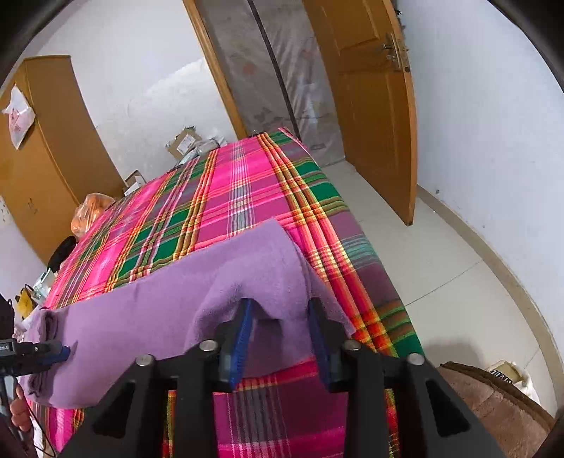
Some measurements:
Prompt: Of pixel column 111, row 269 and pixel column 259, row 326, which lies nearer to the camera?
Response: pixel column 259, row 326

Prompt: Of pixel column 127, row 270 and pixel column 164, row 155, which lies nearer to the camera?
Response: pixel column 127, row 270

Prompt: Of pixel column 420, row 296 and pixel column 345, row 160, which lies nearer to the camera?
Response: pixel column 420, row 296

